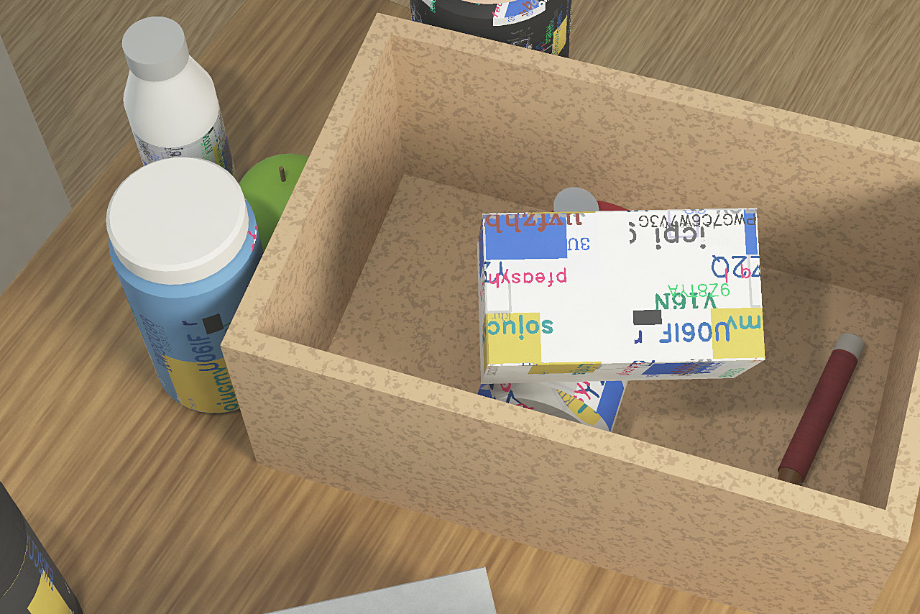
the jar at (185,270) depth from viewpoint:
69 centimeters
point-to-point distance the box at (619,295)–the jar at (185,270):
19 centimeters
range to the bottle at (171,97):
77 centimeters
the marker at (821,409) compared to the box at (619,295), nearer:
the box
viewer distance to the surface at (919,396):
67 centimeters
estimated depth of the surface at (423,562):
76 centimeters
